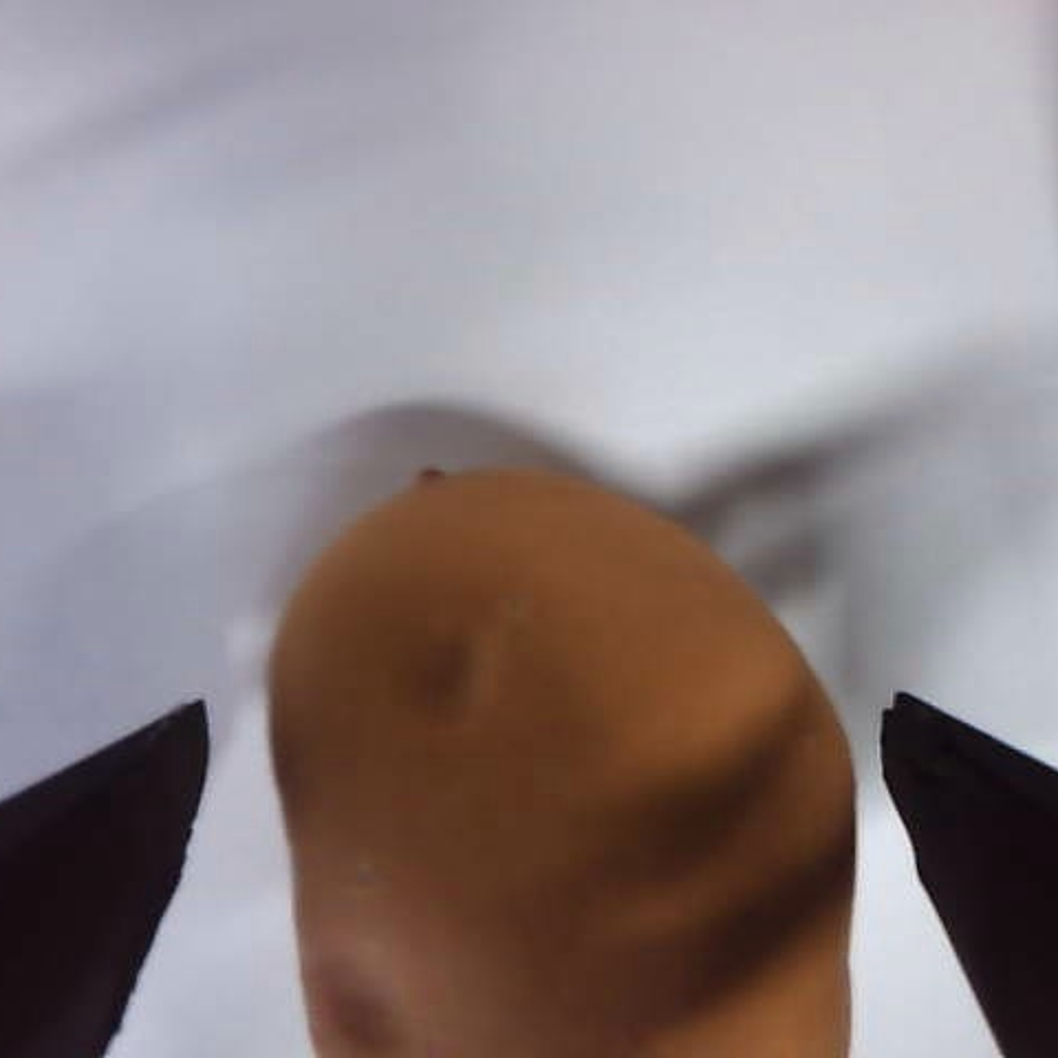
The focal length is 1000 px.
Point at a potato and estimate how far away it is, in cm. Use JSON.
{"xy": [565, 765], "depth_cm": 8.9}
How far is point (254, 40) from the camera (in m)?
0.141
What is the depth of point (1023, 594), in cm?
16.4
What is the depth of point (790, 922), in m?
0.094
